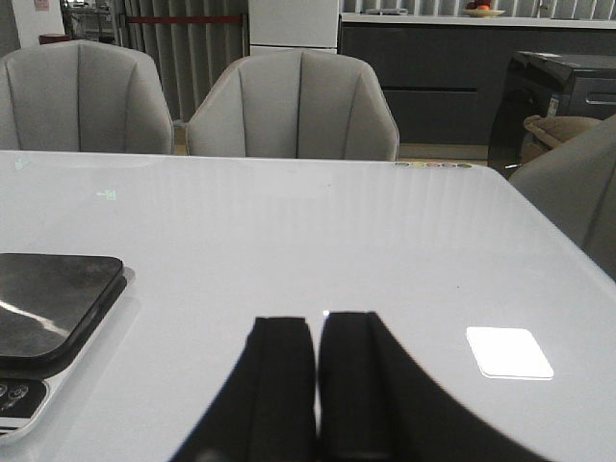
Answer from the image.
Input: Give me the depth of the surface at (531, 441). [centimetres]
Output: around 32.3 cm
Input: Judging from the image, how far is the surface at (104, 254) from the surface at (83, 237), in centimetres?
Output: around 6.0 cm
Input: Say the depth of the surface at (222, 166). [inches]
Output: around 32.6 in
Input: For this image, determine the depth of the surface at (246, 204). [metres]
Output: around 0.677 m
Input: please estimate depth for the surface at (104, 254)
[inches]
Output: around 21.1 in
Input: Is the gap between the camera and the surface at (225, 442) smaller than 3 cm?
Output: no
